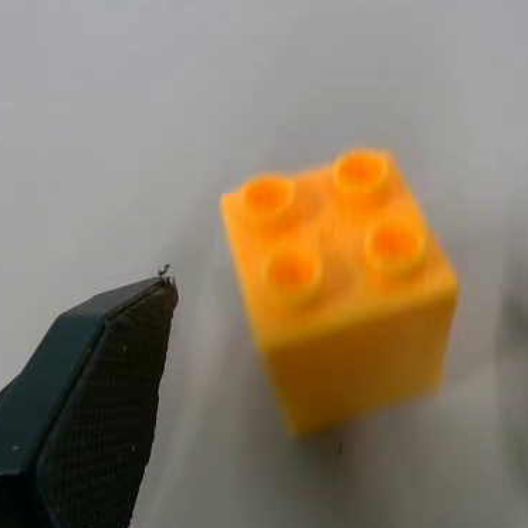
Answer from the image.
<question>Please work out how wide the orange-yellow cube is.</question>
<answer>1.3 in</answer>
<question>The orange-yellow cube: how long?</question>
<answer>1.9 in</answer>
